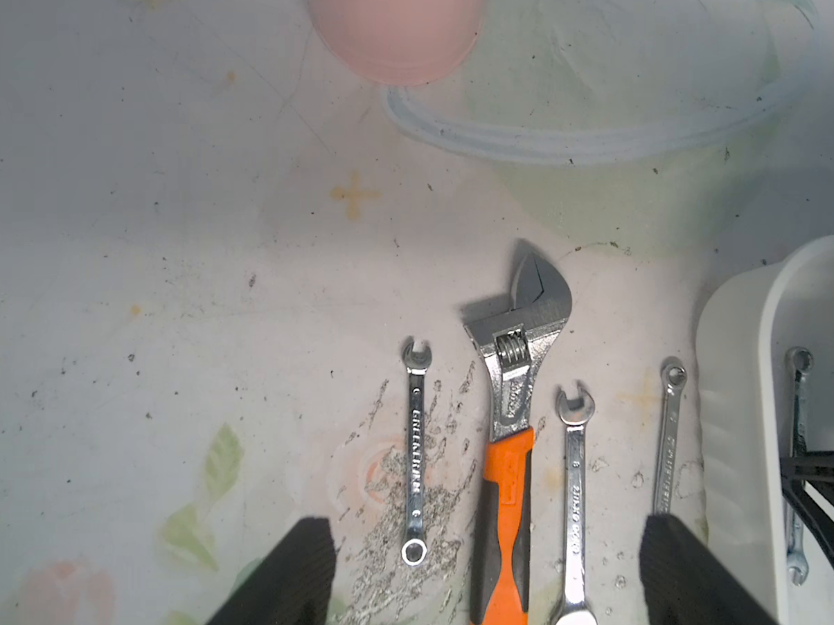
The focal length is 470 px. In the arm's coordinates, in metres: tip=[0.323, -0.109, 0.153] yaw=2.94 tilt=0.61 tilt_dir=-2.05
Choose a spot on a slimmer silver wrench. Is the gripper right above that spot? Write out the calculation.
Slimmer silver wrench: at (414, 360)
Spot straight below the gripper: (431, 399)
Gap right in the image ≈ -0.009 m
Gap up in the image ≈ 0.019 m
Image right, in the arm's axes = (cos(yaw), sin(yaw)) = (cos(2.94), sin(2.94)) = (-0.980, 0.200)
Image up, in the arm's axes = (-sin(yaw), cos(yaw)) = (-0.200, -0.980)
Move = gap right × image right + gap up × image up = -0.009 × (-0.980, 0.200) + 0.019 × (-0.200, -0.980) = (0.005, -0.020) m
Goal = tip + move = (0.323, -0.109) + (0.005, -0.020) = (0.328, -0.129) m
Distance to move = √(0.005² + (-0.020)²) = 0.021 m
Lined up (within 0.02 m)? 0.021 ≥ 0.02, so no
